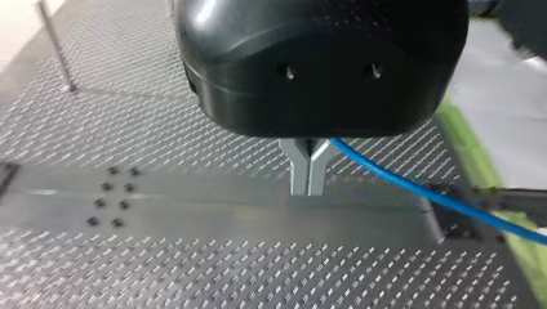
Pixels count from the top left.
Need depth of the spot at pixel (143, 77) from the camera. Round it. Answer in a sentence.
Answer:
The camera is 0.72 m from the spot at pixel (143, 77).
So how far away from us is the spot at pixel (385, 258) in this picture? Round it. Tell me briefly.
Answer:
Approximately 0.49 m.
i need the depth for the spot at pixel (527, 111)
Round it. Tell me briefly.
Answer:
0.76 m, roughly.
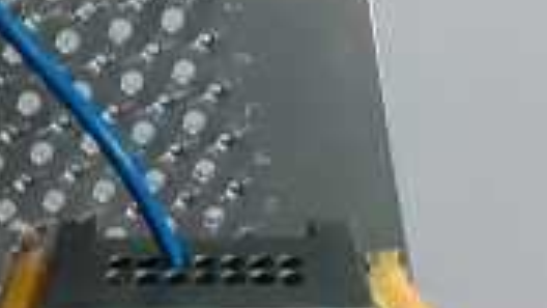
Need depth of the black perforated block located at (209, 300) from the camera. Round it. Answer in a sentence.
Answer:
The camera is 0.12 m from the black perforated block located at (209, 300).
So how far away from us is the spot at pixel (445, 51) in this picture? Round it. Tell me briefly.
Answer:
Approximately 0.36 m.
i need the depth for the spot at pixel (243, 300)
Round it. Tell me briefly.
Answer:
0.12 m, roughly.
